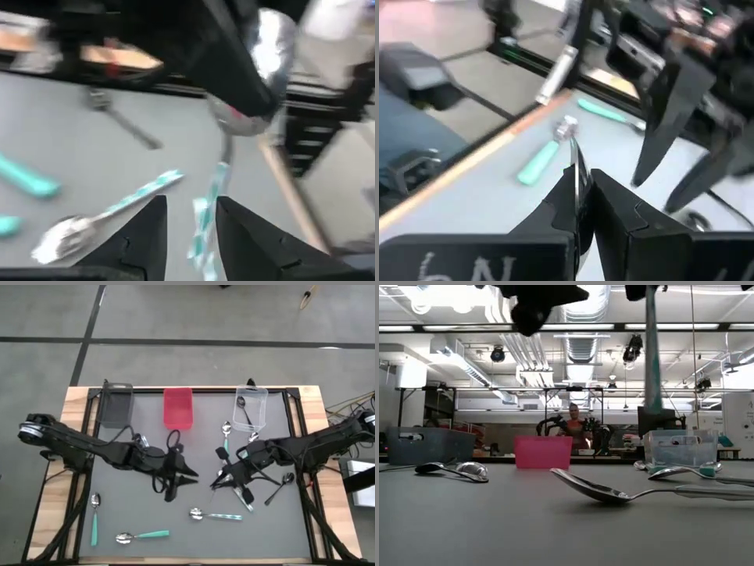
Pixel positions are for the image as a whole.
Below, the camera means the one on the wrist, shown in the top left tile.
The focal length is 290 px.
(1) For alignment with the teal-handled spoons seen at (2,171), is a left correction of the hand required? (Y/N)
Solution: Y.
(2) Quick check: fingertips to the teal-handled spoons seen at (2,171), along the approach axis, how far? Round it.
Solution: 0.23 meters.
